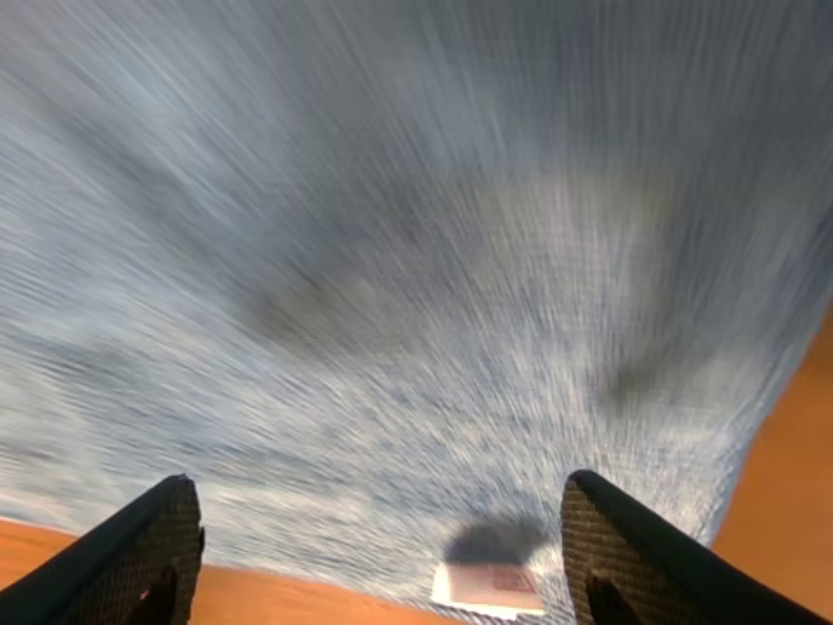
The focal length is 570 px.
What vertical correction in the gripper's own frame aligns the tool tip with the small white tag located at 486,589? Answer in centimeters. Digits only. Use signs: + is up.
-6.1
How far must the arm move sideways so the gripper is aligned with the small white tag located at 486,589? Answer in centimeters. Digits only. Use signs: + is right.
3.1
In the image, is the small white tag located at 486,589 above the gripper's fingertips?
no
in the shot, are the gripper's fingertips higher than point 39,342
no
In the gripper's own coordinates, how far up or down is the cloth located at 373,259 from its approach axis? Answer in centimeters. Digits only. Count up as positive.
3.7
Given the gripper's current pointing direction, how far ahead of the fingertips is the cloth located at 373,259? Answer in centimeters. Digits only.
2.4
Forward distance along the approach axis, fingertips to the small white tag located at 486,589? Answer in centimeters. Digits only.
3.5
